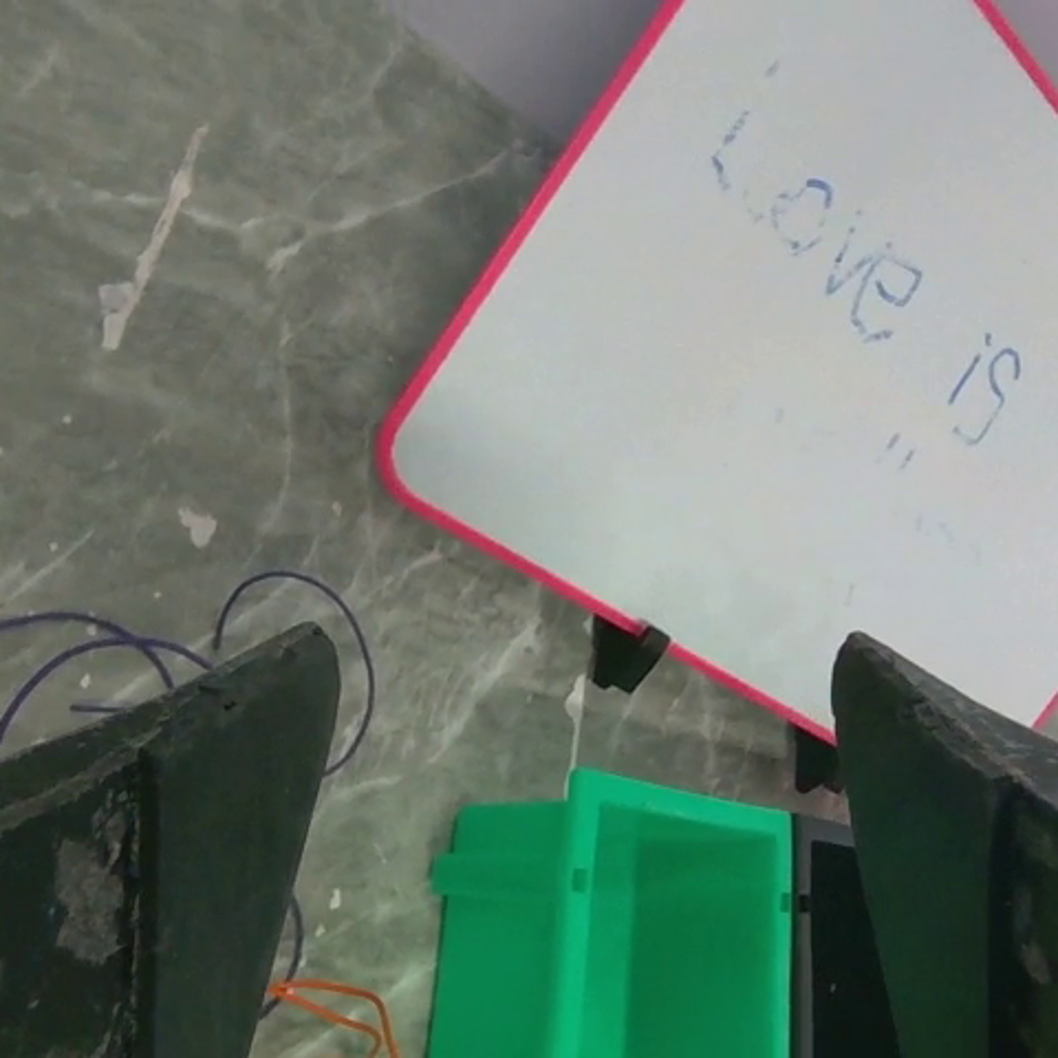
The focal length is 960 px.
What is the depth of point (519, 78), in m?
0.47
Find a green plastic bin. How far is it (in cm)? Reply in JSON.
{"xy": [677, 968], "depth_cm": 39.3}
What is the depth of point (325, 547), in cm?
35.4
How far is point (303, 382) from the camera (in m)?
0.36
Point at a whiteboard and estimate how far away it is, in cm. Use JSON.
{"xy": [838, 391], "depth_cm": 42.1}
